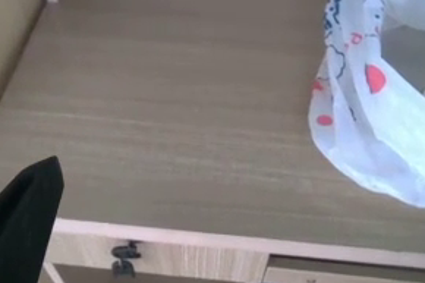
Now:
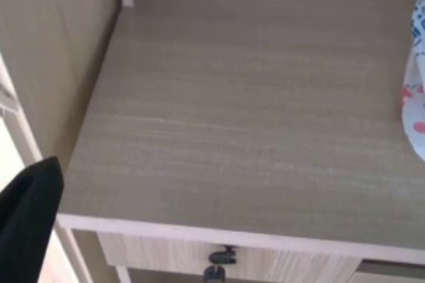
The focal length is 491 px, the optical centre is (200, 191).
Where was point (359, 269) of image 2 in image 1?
[270, 263]
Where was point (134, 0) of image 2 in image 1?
out of view
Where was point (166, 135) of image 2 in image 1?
[73, 130]
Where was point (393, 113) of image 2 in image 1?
[306, 107]
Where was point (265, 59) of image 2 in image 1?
[184, 54]
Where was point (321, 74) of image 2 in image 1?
[239, 68]
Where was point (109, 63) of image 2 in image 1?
[26, 59]
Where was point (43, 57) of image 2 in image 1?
out of view
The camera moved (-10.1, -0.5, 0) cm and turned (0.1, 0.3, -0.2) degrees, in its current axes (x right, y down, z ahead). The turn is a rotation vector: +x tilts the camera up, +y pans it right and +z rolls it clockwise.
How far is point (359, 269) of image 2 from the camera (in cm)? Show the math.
Same point in image 1: (270, 263)
Lens distortion: small
Without the rotation = (270, 263) rotated by (-0.1, -0.3, 0.2) degrees = (267, 264)
Shift in x = 267 - 359 = -92 px
Pixels from centre = 267 - 200 = 67 px
Depth = (focal length * move right - pixels from centre * move ahead) / shift = (491 * (-10.1) - 67 * 0) / (-92) = (-4959.1 - 0) / (-92) = -4959.1 / (-92) = 53.9 cm
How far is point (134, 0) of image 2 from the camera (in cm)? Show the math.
Same point in image 1: out of view, so can't triangulate
Depth: about 63.5 cm
